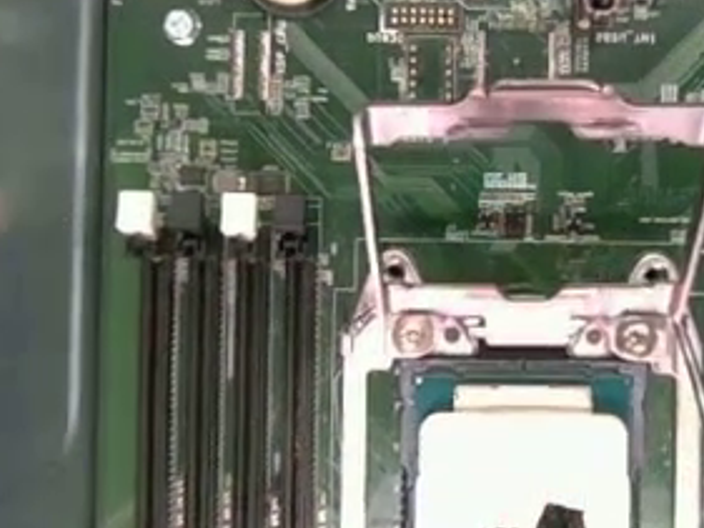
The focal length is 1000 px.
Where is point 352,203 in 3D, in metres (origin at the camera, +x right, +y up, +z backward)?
(0.000, 0.013, -0.215)

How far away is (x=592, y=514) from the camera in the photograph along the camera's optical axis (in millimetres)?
202

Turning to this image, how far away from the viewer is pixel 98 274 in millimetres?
221

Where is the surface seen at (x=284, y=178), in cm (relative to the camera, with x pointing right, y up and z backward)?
(-1.4, 1.9, -21.6)

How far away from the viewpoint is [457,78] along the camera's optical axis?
21.1 cm

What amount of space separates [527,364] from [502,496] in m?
0.027

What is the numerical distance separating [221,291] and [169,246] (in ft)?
0.049

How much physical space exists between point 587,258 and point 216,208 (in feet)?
0.258

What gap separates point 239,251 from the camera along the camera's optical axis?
0.212m

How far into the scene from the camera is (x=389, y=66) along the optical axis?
213 millimetres

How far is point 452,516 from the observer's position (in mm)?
209

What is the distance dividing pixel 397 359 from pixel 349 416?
0.052 feet

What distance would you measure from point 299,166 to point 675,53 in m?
0.085

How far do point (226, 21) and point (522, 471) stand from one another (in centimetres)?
11.4

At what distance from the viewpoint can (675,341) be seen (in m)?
0.207

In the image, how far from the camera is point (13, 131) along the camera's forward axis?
0.187 meters

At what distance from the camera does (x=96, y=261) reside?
0.220 meters

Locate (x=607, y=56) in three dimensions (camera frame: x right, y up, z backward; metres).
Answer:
(0.055, 0.045, -0.207)
